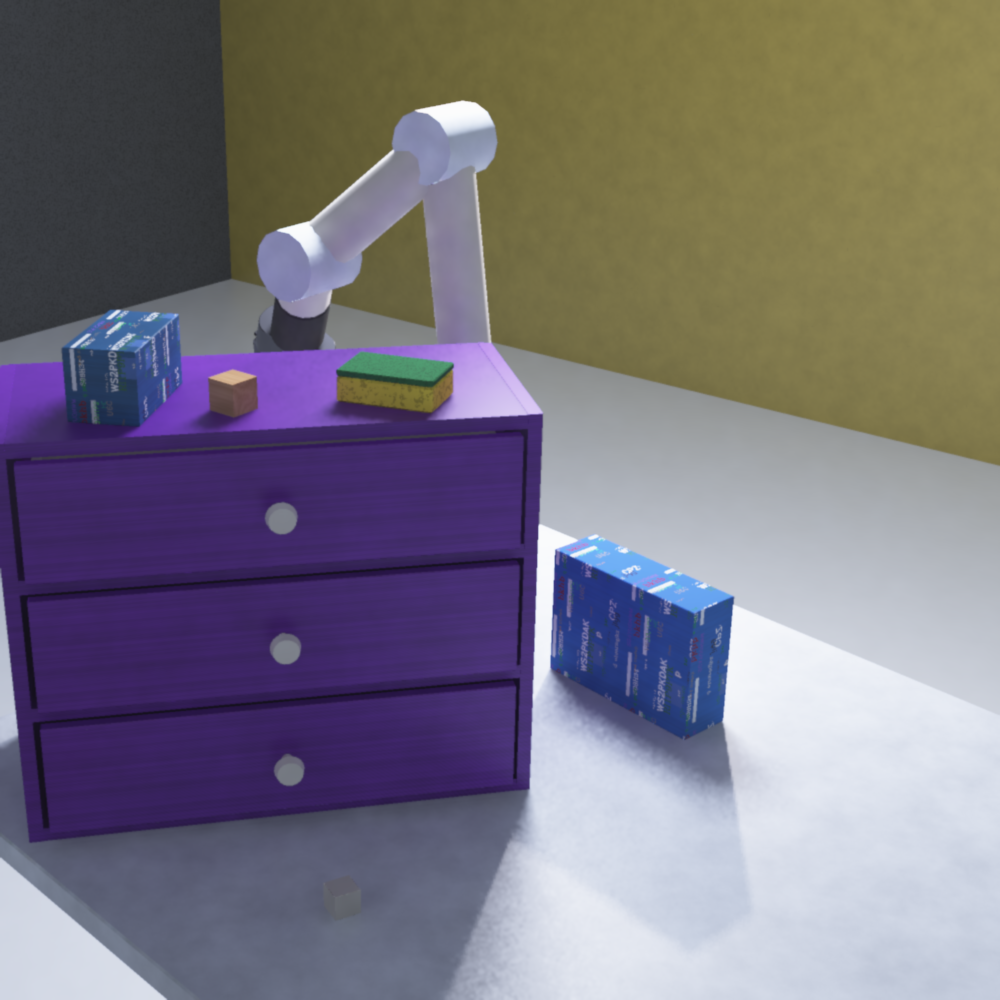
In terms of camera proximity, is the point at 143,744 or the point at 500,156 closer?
the point at 143,744

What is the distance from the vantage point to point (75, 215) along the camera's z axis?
18.931 feet

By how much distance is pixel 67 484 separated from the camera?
1.37 m

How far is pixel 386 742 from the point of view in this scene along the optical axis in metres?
1.54

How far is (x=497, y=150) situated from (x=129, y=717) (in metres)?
4.28

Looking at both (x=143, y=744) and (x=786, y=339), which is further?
(x=786, y=339)

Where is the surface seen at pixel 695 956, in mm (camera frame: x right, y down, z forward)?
(166, 387, 1377)

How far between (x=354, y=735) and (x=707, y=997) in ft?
1.34

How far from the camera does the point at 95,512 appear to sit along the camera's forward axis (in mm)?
1384

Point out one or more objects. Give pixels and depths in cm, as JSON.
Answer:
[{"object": "box", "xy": [122, 368], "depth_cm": 138.0}]

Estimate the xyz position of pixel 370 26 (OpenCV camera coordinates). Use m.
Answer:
(-0.453, -1.657, 5.677)

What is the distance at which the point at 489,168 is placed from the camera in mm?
5554

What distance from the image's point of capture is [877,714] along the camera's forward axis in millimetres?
1759

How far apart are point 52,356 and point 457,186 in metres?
4.03

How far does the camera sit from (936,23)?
4.49m

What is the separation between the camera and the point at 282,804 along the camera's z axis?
5.042 feet

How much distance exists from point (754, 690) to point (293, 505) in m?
0.63

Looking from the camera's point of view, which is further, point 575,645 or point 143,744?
point 575,645
